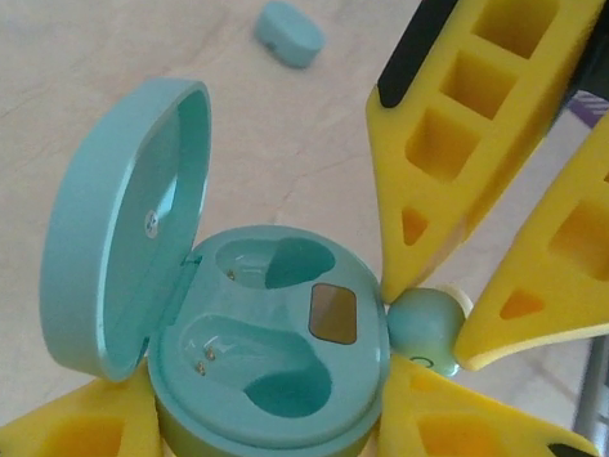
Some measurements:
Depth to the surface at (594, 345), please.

41.0 cm

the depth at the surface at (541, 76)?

8.2 cm

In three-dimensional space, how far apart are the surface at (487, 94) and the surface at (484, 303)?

3.6 cm

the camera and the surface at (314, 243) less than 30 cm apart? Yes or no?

yes

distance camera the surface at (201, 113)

10.0 cm

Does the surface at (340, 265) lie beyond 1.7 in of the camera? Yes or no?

yes

